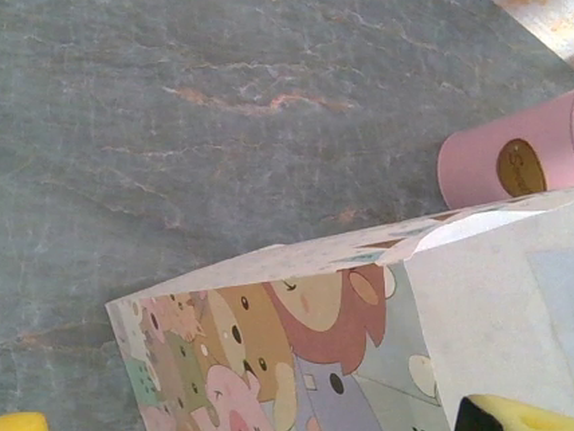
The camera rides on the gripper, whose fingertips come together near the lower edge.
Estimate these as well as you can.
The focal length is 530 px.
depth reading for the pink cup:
427 mm.
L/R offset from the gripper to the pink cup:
Right by 238 mm.
